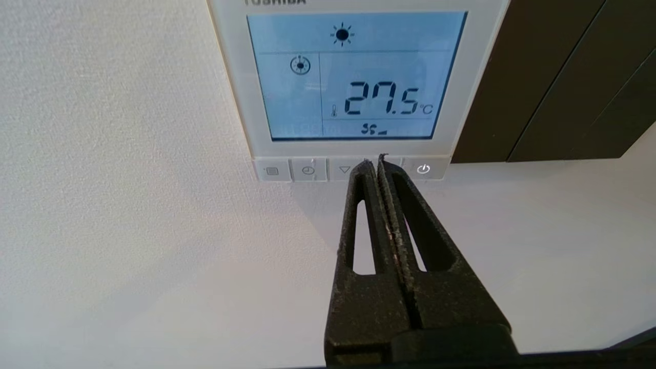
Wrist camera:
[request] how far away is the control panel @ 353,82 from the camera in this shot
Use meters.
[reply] Roughly 0.109 meters.
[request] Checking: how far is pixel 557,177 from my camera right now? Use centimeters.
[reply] 18.7 centimeters from the camera.
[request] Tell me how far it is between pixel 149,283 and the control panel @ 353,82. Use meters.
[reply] Looks like 0.254 meters.
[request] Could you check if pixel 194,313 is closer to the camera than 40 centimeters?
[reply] yes
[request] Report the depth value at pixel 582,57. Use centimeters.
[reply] Pixel 582,57 sits about 11.5 centimeters away.
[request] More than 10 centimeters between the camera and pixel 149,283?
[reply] yes
